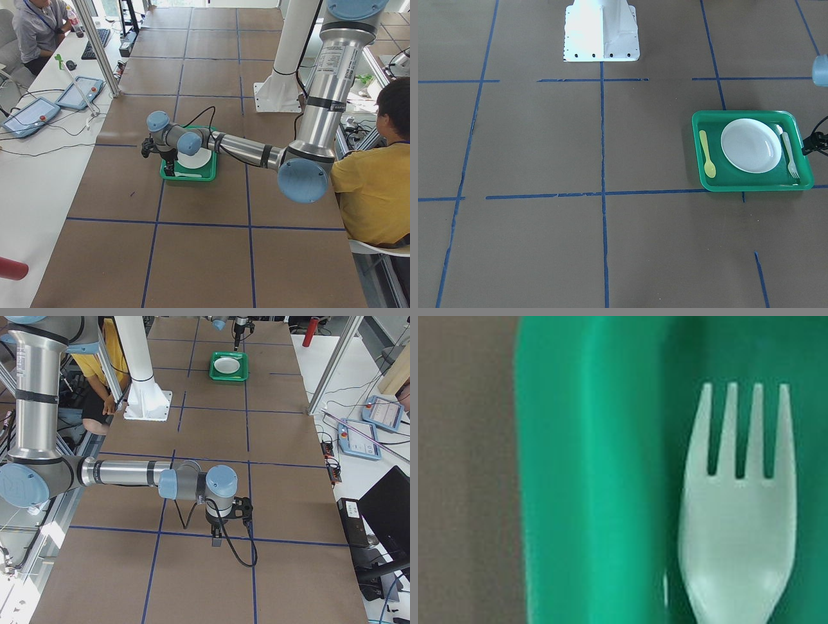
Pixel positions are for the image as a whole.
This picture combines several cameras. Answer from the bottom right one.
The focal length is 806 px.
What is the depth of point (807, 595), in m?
0.198
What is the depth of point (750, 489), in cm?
18.7
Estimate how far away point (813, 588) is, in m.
0.198
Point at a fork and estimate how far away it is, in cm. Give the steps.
Position in the image: (733, 572)
Edges: (682, 581), (787, 581)
Size in the image = 787 − 682 = 105 px
Real size ≈ 2.4 cm
Depth = focal length × real size / size in the image = 806 × 2.4 / 105 = 18.4 cm
